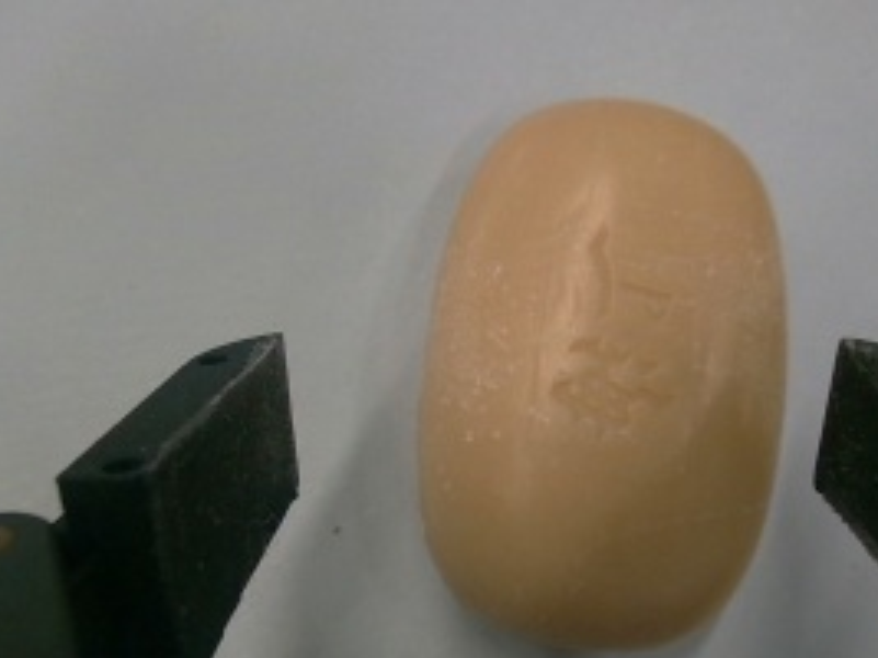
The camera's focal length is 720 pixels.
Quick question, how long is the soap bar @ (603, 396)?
about 3.3 inches
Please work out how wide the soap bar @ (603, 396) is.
about 2.1 inches
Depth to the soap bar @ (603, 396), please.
about 4.0 inches
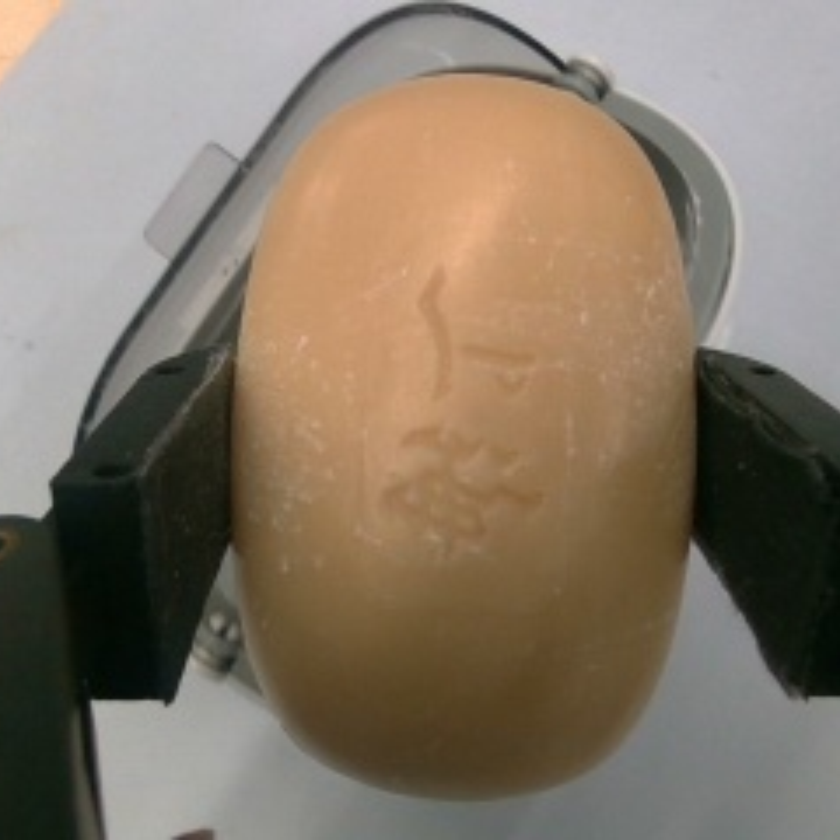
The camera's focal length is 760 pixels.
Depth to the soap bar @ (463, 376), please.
about 3.3 inches
